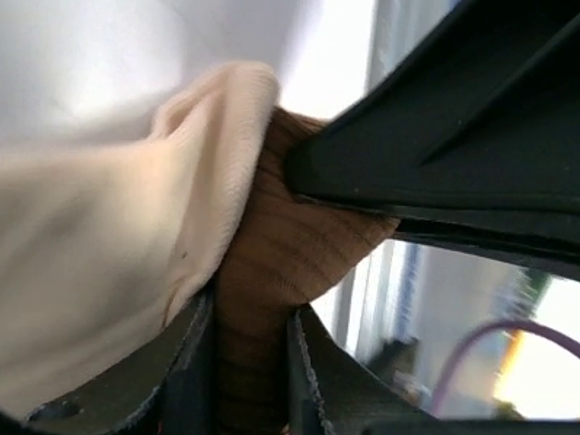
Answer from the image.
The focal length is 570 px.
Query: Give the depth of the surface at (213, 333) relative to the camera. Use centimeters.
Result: Around 13.3 cm
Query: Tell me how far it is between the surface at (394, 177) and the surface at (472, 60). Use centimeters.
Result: Around 3.2 cm
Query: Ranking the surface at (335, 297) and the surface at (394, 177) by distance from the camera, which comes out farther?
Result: The surface at (335, 297)
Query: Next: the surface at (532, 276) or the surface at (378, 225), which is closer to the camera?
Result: The surface at (378, 225)
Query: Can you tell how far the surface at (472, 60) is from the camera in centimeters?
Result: Around 13.1 cm
